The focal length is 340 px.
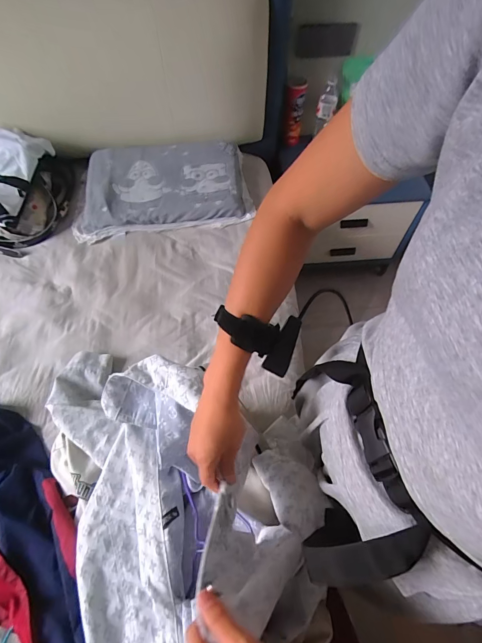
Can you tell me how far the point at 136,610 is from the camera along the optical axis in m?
0.51

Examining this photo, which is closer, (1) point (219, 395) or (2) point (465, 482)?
(2) point (465, 482)

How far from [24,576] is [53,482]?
0.15m

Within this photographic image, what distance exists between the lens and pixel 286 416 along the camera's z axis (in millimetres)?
787

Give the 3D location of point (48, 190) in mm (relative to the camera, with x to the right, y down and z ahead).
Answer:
(-623, -421, 1096)

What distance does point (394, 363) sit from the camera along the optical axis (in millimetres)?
271

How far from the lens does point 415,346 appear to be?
25.5cm

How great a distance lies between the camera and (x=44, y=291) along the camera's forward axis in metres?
0.98

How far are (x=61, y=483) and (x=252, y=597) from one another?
1.630 feet

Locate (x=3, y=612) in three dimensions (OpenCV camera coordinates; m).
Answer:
(-0.406, 0.498, 0.566)

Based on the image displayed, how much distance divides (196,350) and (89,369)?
26.3 cm

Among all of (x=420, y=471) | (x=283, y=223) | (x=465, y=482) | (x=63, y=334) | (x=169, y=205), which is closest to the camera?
(x=465, y=482)

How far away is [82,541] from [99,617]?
108mm

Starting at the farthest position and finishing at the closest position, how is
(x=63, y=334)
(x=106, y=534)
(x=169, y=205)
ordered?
1. (x=169, y=205)
2. (x=63, y=334)
3. (x=106, y=534)

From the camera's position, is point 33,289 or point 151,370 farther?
point 33,289

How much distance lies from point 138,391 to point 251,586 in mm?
367

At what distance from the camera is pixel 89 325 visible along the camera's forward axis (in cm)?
93.2

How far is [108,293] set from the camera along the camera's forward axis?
97.6 centimetres

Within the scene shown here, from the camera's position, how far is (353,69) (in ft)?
3.86

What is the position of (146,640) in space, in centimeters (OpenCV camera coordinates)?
(-13.9, 46.8, 48.7)

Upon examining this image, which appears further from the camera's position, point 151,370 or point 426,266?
point 151,370

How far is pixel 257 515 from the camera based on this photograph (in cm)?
56.9

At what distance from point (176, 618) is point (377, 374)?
42.4 centimetres
